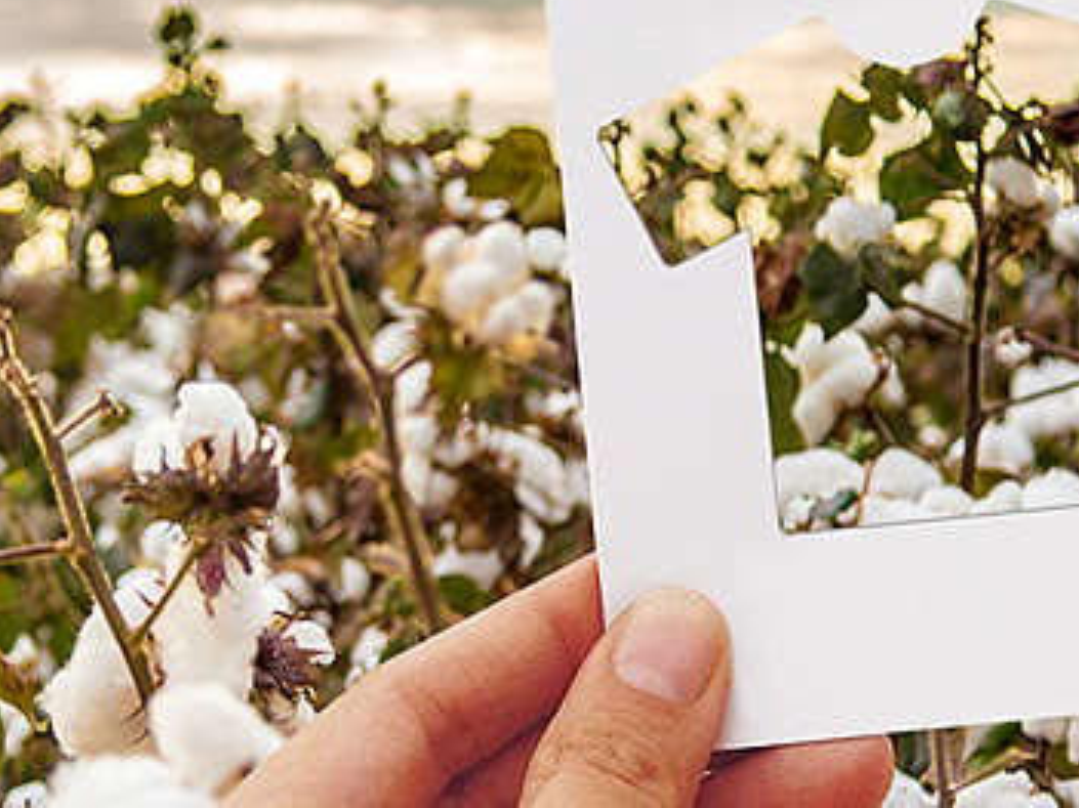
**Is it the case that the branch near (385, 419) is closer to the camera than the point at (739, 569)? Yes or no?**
No

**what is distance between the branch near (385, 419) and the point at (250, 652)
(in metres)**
Roughly 0.450 m in a straight line.

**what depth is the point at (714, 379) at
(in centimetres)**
Roughly 123.0 cm from the viewpoint.

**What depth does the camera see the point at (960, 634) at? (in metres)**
Close to 1.230 m.

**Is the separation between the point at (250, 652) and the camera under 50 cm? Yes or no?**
No

